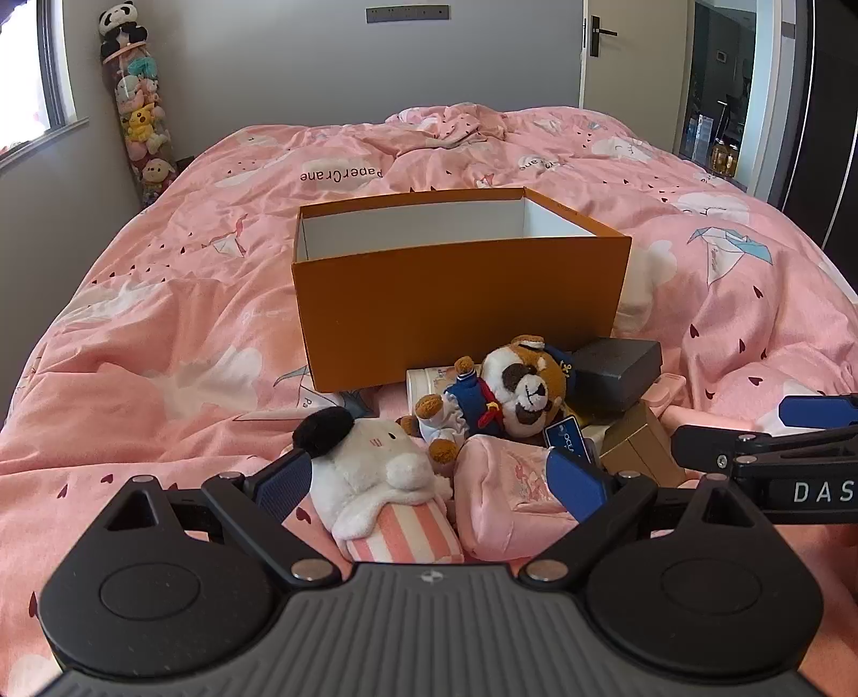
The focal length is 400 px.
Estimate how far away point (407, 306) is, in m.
0.311
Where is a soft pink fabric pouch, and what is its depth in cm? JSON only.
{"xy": [508, 514], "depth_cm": 20.2}
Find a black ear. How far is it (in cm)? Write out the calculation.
Location: (323, 429)
Edge pixels: (310, 415), (336, 446)
Apparent size = sqrt((336 - 310)^2 + (446 - 415)^2) = 40 px
Physical size: about 2.1 cm
Depth = focal length * physical size / apparent size = 400 * 2.1 / 40 = 21.0 cm
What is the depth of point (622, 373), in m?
0.291
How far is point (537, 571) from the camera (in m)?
0.059
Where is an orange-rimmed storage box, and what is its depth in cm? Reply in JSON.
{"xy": [424, 279], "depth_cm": 30.3}
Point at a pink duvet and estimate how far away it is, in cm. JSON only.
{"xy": [168, 369], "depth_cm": 38.8}
